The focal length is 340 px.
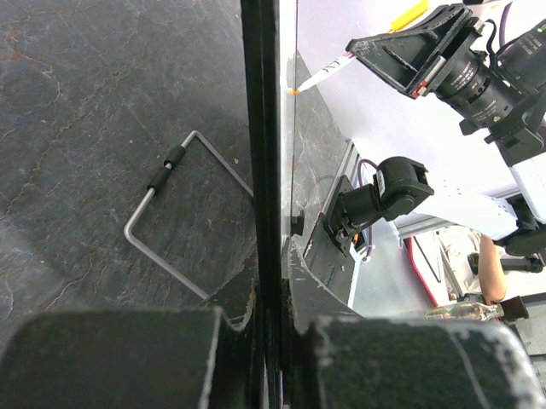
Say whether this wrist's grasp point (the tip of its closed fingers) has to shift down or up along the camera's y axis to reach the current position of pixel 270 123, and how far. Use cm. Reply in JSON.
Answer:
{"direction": "up", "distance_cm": 3.5}

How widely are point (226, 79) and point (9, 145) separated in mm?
283

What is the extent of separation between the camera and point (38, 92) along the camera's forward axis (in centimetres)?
21.7

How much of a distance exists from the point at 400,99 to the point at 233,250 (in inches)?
24.15

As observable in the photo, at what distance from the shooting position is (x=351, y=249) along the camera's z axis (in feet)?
1.911

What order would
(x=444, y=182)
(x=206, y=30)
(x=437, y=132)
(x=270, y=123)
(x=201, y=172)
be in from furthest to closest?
1. (x=437, y=132)
2. (x=444, y=182)
3. (x=206, y=30)
4. (x=201, y=172)
5. (x=270, y=123)

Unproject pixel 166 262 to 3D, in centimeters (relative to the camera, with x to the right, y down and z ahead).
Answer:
(-8.6, 4.4, 25.6)

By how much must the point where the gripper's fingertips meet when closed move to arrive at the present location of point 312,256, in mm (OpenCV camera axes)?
(49, 50, 310)

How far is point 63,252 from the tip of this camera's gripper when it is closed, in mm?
134

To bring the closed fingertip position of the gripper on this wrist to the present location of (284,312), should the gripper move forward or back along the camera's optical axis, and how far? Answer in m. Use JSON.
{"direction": "back", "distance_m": 0.074}

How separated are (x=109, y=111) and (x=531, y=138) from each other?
0.465m

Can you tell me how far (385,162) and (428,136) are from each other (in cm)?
31.8

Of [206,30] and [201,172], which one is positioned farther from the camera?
[206,30]

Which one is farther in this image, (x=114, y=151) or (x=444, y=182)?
(x=444, y=182)

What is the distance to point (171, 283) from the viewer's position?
0.253 metres

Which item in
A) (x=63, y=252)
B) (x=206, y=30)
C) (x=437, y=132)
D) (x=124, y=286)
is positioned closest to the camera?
(x=63, y=252)

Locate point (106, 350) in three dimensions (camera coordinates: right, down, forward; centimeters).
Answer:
(-1.6, 1.4, 3.1)

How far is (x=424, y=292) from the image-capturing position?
0.936m

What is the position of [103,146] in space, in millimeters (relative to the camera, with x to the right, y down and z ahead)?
(-128, -44, 244)

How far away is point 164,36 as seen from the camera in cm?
34.9

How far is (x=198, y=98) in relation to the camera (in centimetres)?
36.4

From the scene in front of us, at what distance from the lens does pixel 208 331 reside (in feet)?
0.110

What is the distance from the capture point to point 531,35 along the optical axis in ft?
1.165

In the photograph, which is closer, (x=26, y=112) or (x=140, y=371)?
(x=140, y=371)

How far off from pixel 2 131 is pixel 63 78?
64mm

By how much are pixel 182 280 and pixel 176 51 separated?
0.810 feet

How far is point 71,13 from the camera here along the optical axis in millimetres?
260
